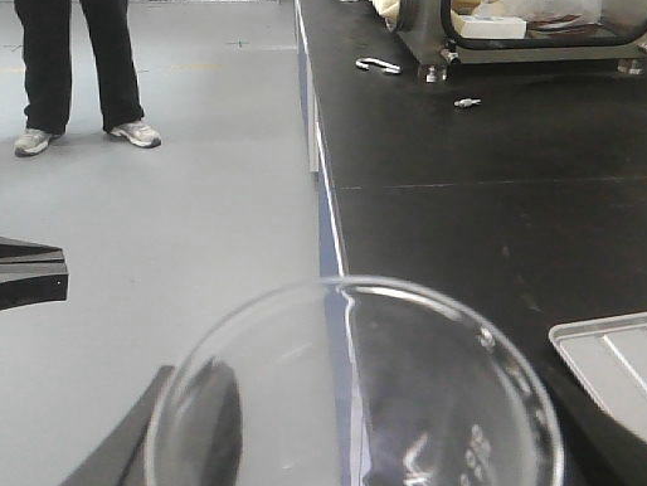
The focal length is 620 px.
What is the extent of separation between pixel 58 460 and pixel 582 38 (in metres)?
1.36

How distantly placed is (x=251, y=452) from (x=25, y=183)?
264.7 centimetres

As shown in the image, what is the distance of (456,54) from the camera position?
1078 millimetres

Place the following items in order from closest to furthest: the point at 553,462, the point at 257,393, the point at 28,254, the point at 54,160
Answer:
the point at 553,462, the point at 257,393, the point at 28,254, the point at 54,160

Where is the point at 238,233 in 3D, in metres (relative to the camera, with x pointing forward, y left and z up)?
(2.153, 0.290, 0.032)

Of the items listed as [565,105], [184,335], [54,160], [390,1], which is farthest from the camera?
[54,160]

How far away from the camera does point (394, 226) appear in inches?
27.91

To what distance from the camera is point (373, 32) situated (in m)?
1.44

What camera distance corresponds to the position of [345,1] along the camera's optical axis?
1.71m

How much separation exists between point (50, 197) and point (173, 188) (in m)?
0.44

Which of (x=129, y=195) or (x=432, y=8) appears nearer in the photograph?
(x=432, y=8)

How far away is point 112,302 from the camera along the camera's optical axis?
185.0 centimetres

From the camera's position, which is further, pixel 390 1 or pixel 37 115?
pixel 37 115

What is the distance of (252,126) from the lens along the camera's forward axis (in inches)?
116.55

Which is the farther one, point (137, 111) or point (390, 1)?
point (137, 111)

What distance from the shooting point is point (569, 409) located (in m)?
0.10

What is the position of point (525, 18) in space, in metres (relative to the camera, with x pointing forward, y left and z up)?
(1.205, -0.391, 0.435)

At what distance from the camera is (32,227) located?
2.21 metres

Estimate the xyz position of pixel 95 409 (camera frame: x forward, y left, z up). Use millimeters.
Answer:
(1507, 535, -393)

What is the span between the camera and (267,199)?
2.35 m

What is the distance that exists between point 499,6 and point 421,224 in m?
0.68

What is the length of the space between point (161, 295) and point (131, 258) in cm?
23.7

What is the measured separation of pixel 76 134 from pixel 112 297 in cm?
132.2
